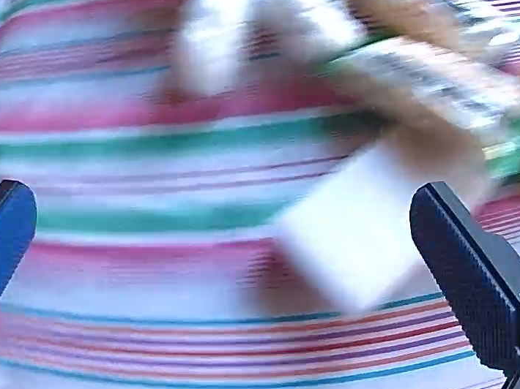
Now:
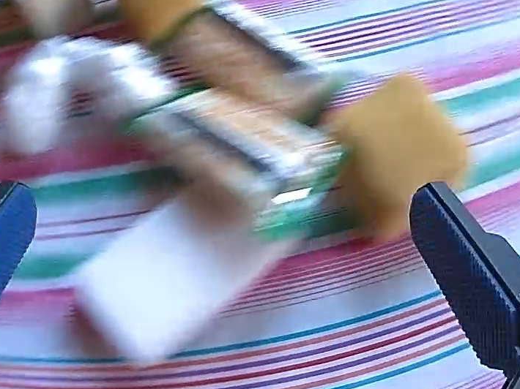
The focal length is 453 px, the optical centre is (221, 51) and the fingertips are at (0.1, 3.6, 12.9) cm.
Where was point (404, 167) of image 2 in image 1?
out of view
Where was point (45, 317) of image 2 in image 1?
[225, 273]
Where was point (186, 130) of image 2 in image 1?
[392, 72]
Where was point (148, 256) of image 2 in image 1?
[358, 199]
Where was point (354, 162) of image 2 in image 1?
out of view
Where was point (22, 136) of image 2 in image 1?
[197, 75]
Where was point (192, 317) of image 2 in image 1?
[406, 264]
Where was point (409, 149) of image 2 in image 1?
out of view
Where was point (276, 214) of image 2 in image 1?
[502, 151]
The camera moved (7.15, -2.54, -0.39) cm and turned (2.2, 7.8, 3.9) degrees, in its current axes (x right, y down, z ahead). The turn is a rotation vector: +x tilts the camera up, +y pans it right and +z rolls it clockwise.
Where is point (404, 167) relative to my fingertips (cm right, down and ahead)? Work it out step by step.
In image 1: out of view, so can't triangulate
Estimated depth ≈ 18.2 cm
Right of the camera ≈ 8.0 cm
Down from the camera ≈ 5.1 cm
Offset = (right, down, depth) - fingertips = (8.0, 5.1, 18.2) - (0.1, 3.6, 12.9) = (7.9, 1.5, 5.3) cm
Would the fingertips close on that exact spot? no
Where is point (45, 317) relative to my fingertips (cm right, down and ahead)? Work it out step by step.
In image 1: (225, 273)
Lens distortion: too large to triangulate
Estimated depth ≈ 18.6 cm
Right of the camera ≈ -8.9 cm
Down from the camera ≈ 13.4 cm
Offset = (right, down, depth) - fingertips = (-8.9, 13.4, 18.6) - (0.1, 3.6, 12.9) = (-9.0, 9.8, 5.7) cm
Would the fingertips close on that exact spot? no
